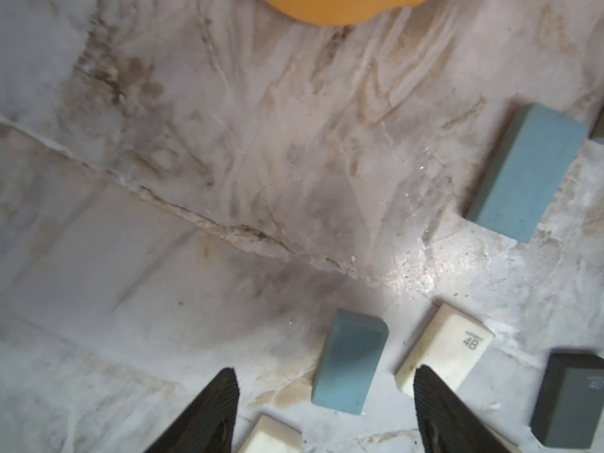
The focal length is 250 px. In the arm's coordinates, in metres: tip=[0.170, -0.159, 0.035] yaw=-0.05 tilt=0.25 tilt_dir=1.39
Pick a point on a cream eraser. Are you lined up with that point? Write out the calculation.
Cream eraser: pixel (455, 340)
Going straight down, the gripper lands at: (325, 349)
Gap right in the image ≈ 0.057 m
Gap up in the image ≈ 0.004 m
Image right, in the arm's axes = (cos(yaw), sin(yaw)) = (cos(-0.05), sin(-0.05)) = (0.999, -0.050)
Image up, in the arm's axes = (-sin(yaw), cos(yaw)) = (0.050, 0.999)
Move = gap right × image right + gap up × image up = 0.057 × (0.999, -0.050) + 0.004 × (0.050, 0.999) = (0.057, 0.001) m
Goal = tip + move = (0.170, -0.159) + (0.057, 0.001) = (0.227, -0.158) m
Length of the move = √(0.057² + 0.001²) = 0.057 m
Lined up (within 0.02 m)? 0.057 ≥ 0.02, so no
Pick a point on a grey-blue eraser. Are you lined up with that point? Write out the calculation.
Grey-blue eraser: pixel (543, 139)
Going straight down, the gripper lands at: (325, 349)
Gap right in the image ≈ 0.080 m
Gap up in the image ≈ 0.082 m
Image right, in the arm's axes = (cos(yaw), sin(yaw)) = (cos(-0.05), sin(-0.05)) = (0.999, -0.050)
Image up, in the arm's axes = (-sin(yaw), cos(yaw)) = (0.050, 0.999)
Move = gap right × image right + gap up × image up = 0.080 × (0.999, -0.050) + 0.082 × (0.050, 0.999) = (0.084, 0.078) m
Goal = tip + move = (0.170, -0.159) + (0.084, 0.078) = (0.254, -0.081) m
Length of the move = √(0.084² + 0.078²) = 0.115 m
Lined up (within 0.02 m)? 0.115 ≥ 0.02, so no
